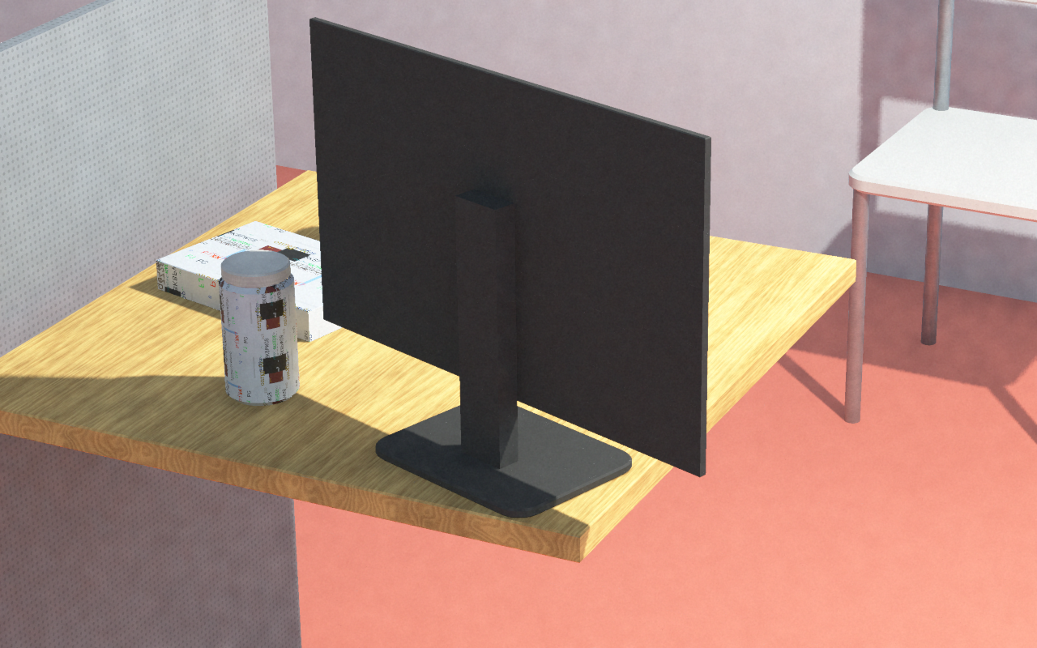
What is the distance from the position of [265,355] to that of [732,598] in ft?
4.91

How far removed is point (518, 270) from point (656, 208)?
0.21 meters

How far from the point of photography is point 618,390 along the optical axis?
7.948ft

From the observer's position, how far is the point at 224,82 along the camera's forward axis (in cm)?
325.2

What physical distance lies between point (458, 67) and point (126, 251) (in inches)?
31.37

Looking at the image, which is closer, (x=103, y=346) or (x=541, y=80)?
(x=103, y=346)

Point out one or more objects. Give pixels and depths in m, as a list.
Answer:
- jar (258, 327): 2.664 m

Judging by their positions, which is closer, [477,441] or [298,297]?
[477,441]

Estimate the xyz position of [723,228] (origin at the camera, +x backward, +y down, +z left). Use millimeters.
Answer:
(-5324, -196, -419)

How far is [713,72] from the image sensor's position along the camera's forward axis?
17.085ft

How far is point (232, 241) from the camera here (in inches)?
119.46

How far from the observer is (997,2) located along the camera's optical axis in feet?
15.96

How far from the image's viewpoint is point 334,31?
2573mm

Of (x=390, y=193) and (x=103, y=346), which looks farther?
(x=103, y=346)

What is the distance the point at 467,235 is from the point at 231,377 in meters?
0.36

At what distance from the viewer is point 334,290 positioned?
269.6 centimetres

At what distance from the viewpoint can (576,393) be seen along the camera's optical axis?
2.47 metres

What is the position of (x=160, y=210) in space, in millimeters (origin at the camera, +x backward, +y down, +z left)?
(-3168, -138, 436)
